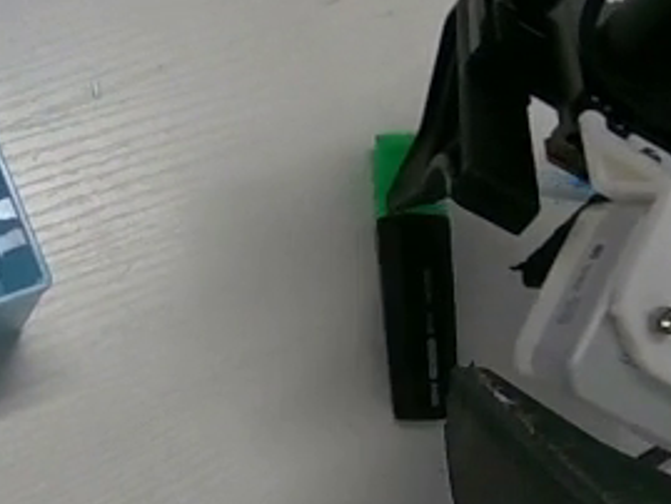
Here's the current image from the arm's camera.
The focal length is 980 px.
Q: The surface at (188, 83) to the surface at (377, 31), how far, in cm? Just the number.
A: 8.3
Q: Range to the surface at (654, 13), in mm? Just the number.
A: 242
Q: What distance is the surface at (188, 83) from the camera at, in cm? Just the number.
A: 35.5
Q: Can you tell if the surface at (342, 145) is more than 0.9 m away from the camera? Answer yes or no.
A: no
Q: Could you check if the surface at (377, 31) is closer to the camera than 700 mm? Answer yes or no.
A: yes
